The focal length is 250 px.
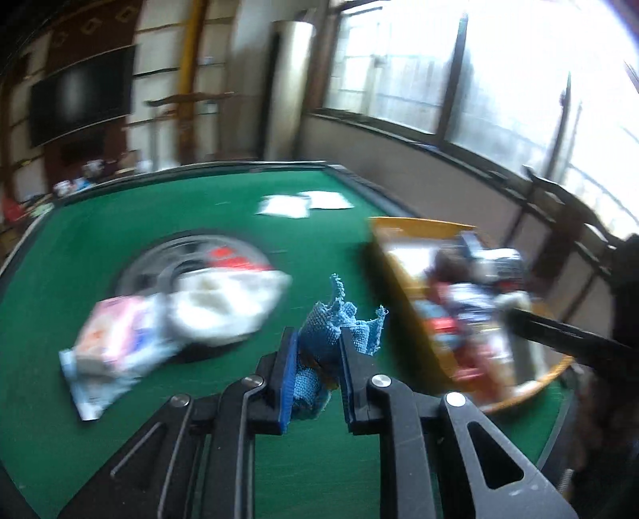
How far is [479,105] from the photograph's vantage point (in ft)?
2.77

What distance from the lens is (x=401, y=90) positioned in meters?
1.28

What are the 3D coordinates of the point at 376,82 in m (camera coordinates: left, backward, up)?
(-0.423, -1.320, 1.321)

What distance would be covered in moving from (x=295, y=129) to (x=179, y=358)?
7.172 ft

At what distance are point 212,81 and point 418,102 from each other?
1.72 m

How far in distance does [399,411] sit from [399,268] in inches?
9.72

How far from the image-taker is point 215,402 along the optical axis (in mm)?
71

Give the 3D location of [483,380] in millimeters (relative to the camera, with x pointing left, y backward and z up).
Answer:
(-165, -184, -108)

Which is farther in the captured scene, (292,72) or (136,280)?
(292,72)

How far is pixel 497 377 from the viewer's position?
181mm

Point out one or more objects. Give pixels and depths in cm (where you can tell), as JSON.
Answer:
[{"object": "green table", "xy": [100, 224]}, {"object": "crumpled blue cloth", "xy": [336, 326], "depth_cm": 11.3}, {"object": "pink-and-white plastic pack", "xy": [112, 343], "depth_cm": 14.6}]

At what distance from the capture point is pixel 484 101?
81.3 centimetres

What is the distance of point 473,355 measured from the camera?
7.84 inches

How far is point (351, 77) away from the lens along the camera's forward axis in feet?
5.30

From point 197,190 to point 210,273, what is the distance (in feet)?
1.19

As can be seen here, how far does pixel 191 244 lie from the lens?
1.098 feet

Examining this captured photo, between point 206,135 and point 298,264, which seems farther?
point 206,135

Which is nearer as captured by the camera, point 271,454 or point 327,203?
point 271,454
